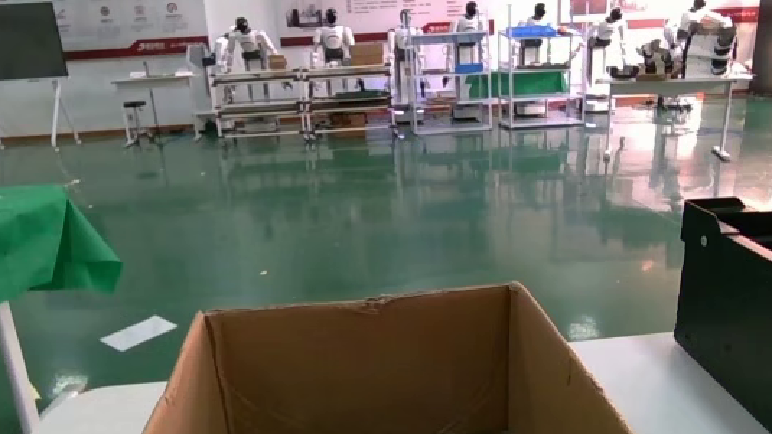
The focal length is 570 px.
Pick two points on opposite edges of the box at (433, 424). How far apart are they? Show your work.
True size ≈ 24.7 cm
Opposite edges: (153, 413), (633, 433)
Size in the image = √((633 − 153)² + (433 − 413)²) = 480 px
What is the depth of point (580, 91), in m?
6.284
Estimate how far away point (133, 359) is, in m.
2.208
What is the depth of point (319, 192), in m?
4.466
